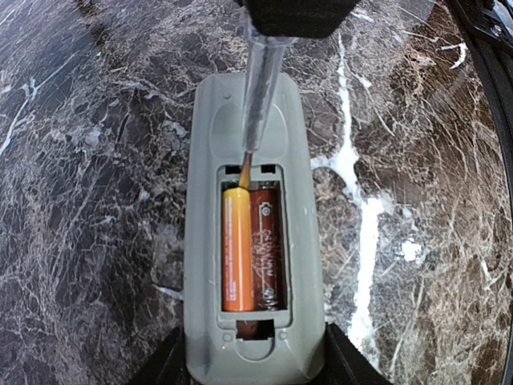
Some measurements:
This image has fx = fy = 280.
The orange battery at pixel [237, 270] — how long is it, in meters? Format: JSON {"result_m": 0.042}
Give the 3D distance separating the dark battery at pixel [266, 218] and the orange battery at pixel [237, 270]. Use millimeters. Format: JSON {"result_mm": 22}
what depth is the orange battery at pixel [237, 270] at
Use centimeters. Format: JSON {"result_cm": 8.7}
